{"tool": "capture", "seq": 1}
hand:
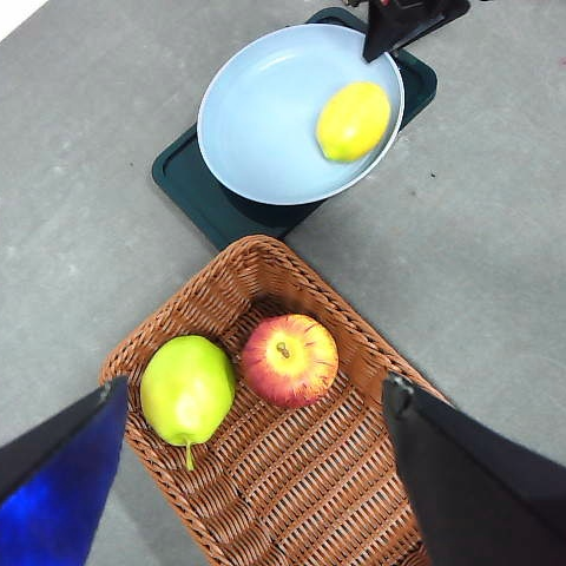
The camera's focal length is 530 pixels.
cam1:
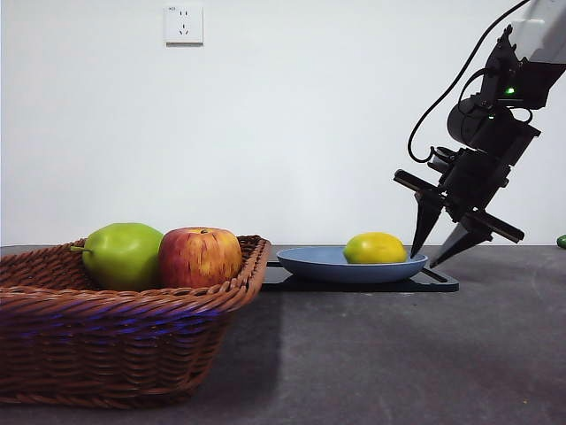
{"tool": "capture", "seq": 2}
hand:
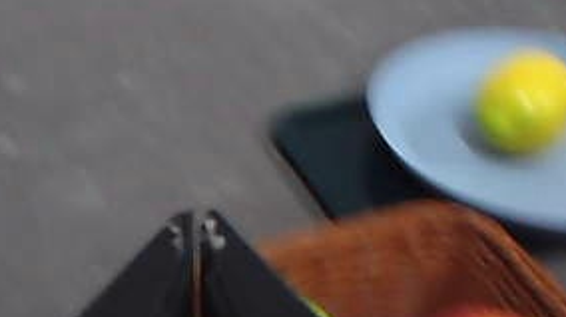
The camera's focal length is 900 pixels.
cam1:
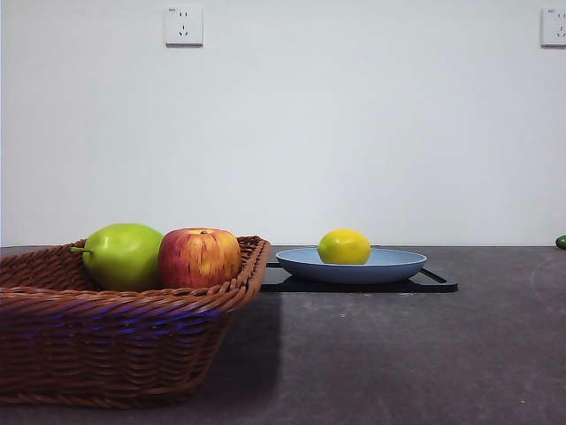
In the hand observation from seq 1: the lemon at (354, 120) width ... 7.6 centimetres
